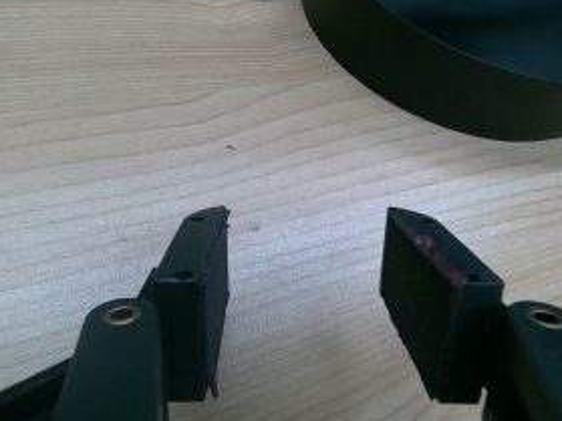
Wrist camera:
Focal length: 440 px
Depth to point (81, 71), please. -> 15 cm.
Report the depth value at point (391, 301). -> 10 cm.
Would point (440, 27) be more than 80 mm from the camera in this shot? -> Yes.
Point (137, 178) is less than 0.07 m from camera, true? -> No.
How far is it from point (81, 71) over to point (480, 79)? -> 14 cm.
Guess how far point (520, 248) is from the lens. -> 15 cm.
